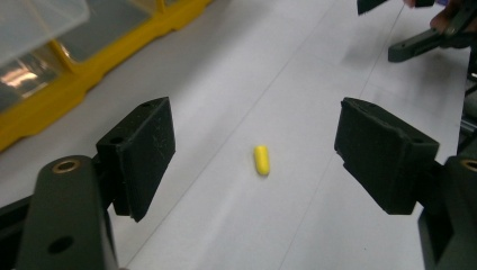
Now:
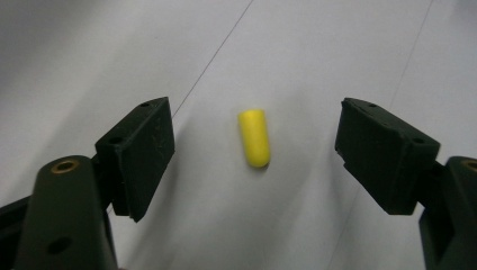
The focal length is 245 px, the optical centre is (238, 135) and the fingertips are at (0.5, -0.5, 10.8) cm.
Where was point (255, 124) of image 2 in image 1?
[263, 151]
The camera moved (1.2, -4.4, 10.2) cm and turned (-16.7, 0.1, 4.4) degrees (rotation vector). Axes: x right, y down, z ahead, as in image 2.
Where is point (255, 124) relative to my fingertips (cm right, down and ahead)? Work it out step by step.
Same point in image 1: (263, 151)
Lens distortion: small
Corrected for the turn = (263, 151) rotated by (16.7, -0.1, -4.4) degrees = (262, 77)
Disparity in y = 77 - 124 = -47 px
Pixels from centre = 77 - 135 = -58 px
Depth = (focal length * move down - pixels from centre * move ahead) / disparity = (245 * (-4.4) - (-58) * 10.2) / (-47) = (-1078 - (-591.6)) / (-47) = -486.4 / (-47) = 10.3 cm
Right of the camera = (x - centre x) * depth / focal length = (255 - 238) * 10.3 / 245 = 0.7 cm
Down from the camera = (y - centre y) * depth / focal length = (124 - 135) * 10.3 / 245 = -0.5 cm
Offset = (right, down, depth) - fingertips = (0.7, -0.5, 10.3) - (0.5, -0.5, 10.8) = (0.2, 0.0, -0.5) cm
Between the fingers? yes
